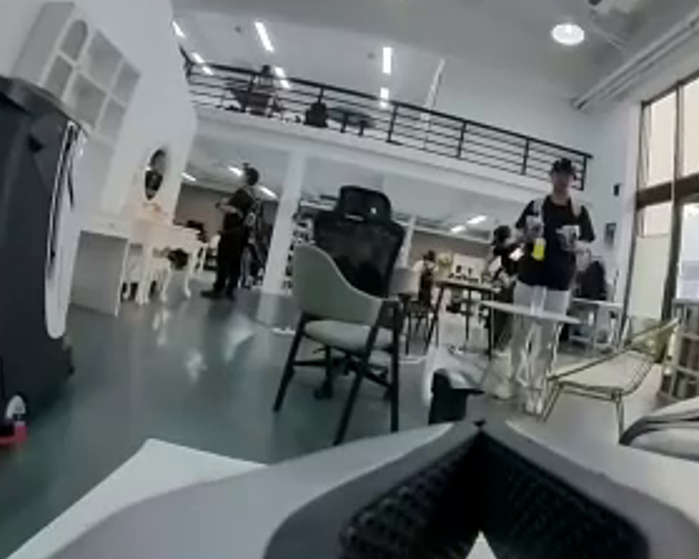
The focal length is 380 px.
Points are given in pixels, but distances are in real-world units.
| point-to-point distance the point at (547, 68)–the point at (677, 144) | 272 cm |
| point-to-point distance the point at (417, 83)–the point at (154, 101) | 502 cm |
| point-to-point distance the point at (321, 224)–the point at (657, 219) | 495 cm |
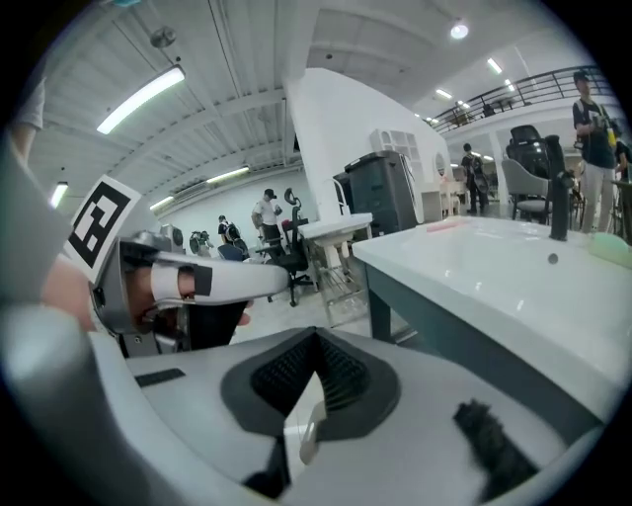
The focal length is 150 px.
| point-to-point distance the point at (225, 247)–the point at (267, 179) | 321 cm |
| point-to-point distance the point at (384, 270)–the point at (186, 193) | 549 cm |
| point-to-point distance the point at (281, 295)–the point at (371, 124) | 331 cm |
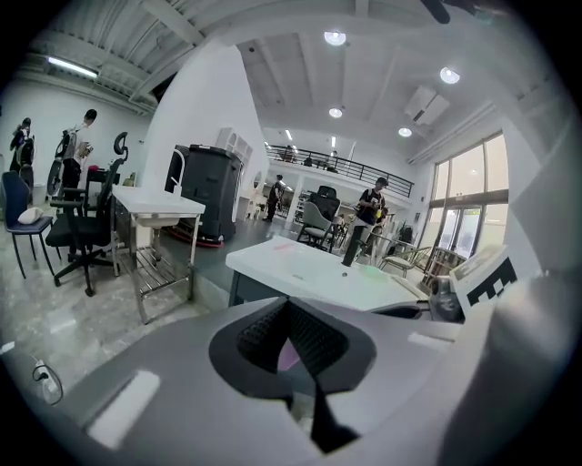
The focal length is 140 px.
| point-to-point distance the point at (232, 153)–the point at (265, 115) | 685 cm |
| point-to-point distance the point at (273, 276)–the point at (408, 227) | 613 cm |
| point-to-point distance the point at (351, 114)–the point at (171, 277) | 758 cm |
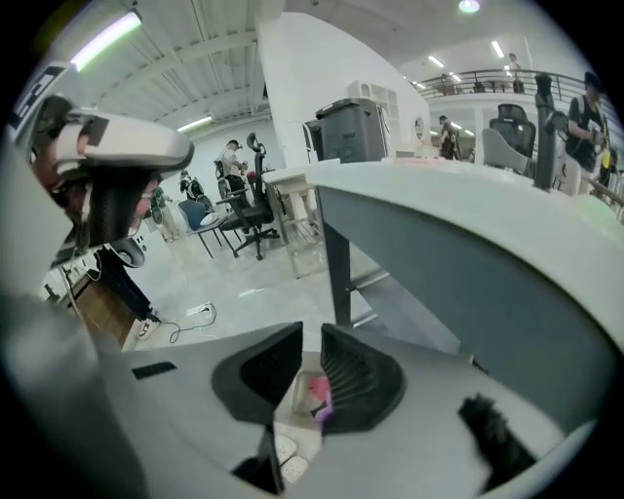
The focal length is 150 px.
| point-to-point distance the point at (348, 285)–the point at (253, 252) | 142 cm |
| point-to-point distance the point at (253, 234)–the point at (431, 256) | 190 cm |
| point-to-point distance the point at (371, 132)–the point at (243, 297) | 176 cm |
